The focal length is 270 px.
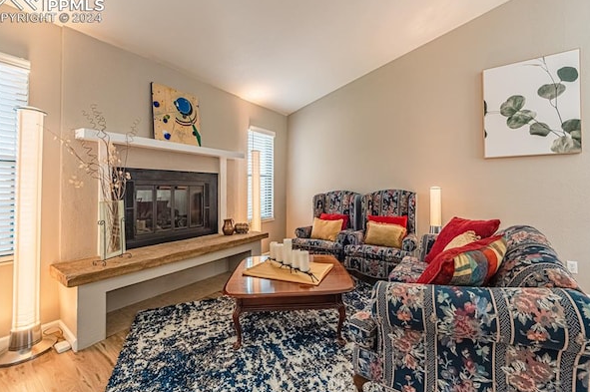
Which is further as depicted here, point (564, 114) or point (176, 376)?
point (564, 114)

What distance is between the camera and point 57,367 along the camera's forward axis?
183cm

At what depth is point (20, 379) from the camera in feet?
5.63

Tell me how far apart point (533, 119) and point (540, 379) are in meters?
3.05

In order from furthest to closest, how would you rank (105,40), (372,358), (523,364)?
(105,40), (372,358), (523,364)

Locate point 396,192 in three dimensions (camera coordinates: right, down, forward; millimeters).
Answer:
(1443, -54, 3781)

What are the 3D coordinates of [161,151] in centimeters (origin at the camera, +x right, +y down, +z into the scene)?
(-151, -50, 306)

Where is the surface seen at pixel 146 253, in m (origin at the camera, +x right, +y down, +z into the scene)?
(-1.45, 0.57, 2.63)

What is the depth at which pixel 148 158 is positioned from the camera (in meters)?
2.94

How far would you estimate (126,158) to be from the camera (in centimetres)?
276

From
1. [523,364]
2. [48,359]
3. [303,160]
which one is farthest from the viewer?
[303,160]

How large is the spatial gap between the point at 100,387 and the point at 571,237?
436cm

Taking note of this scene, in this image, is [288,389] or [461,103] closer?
[288,389]

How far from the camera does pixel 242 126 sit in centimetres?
415

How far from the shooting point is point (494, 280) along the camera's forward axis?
149cm

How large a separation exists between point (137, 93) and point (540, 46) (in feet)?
14.5

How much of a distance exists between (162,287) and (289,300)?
6.25 ft

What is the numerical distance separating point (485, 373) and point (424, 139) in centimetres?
323

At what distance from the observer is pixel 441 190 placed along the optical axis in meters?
3.62

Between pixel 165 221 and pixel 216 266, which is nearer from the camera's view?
pixel 165 221

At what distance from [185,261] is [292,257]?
1277mm

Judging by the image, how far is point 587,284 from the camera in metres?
2.77

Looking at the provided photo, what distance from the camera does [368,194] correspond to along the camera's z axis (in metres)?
4.16
